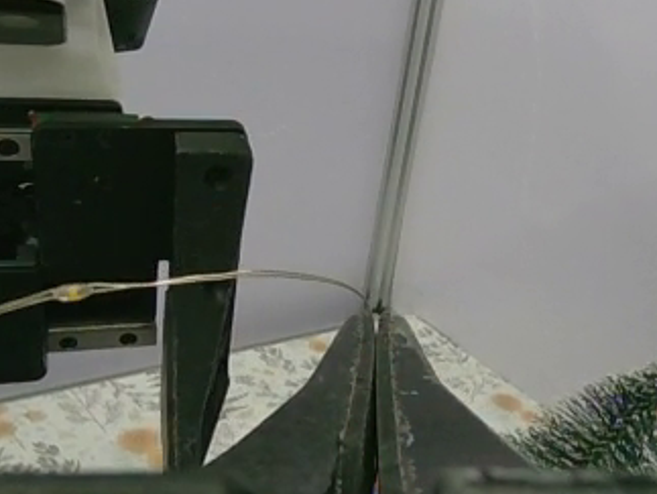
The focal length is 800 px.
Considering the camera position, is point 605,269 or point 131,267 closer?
point 131,267

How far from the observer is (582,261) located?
0.928m

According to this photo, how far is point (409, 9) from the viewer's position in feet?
3.525

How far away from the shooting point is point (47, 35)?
22.6cm

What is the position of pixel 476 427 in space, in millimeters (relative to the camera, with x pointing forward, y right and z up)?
(90, 17, -20)

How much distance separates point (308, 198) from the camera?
3.633 ft

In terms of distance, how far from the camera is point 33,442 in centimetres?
83.4

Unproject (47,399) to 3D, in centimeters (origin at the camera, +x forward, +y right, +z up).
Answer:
(90.1, -30.8, -16.8)

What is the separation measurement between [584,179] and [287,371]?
1.421 feet

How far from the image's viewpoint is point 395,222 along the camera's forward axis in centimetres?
119.3

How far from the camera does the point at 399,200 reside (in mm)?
1180

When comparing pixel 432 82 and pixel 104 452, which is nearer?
pixel 104 452

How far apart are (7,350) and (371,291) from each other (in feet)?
3.246

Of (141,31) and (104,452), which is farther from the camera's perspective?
(104,452)

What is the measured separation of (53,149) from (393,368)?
6.14 inches

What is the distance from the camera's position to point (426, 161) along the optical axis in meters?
1.135

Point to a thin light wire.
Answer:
(198, 279)

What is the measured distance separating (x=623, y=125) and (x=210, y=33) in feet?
1.582
